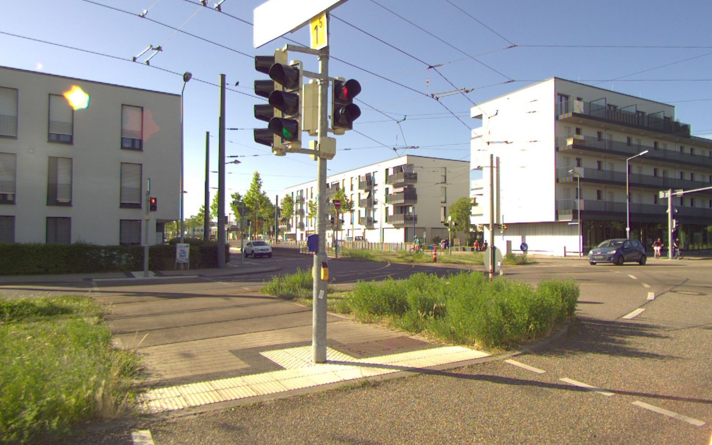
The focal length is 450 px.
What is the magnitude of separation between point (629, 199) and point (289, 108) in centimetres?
5421

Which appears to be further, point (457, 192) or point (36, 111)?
point (457, 192)

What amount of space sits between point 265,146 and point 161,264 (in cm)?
1748

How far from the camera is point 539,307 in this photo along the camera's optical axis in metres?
6.14

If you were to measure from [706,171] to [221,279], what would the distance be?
65.4 meters

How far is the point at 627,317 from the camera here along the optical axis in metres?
7.73

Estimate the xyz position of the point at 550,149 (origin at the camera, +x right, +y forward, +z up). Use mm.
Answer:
(18453, 43801, 6686)

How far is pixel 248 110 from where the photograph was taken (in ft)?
16.3

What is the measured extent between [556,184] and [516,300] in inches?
1642

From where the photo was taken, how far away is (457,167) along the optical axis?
70.6 m

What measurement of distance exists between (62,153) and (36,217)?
10.4 ft

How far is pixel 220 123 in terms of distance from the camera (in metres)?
23.8

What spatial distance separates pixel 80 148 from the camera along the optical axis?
21.3 metres

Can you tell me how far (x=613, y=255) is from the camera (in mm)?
26106

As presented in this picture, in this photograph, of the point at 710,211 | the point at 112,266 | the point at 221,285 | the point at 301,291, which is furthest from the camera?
the point at 710,211

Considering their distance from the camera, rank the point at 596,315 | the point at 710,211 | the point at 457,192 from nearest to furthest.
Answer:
the point at 596,315, the point at 710,211, the point at 457,192

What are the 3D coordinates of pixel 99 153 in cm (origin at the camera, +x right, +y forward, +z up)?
(-1300, 2178, 336)

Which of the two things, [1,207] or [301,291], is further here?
[1,207]

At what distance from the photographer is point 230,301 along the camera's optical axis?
32.0 ft

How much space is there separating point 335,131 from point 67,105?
2179 cm

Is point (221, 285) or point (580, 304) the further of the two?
point (221, 285)

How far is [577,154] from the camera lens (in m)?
45.9

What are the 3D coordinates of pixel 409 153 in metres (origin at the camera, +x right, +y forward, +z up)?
(7.69, 66.00, 9.67)
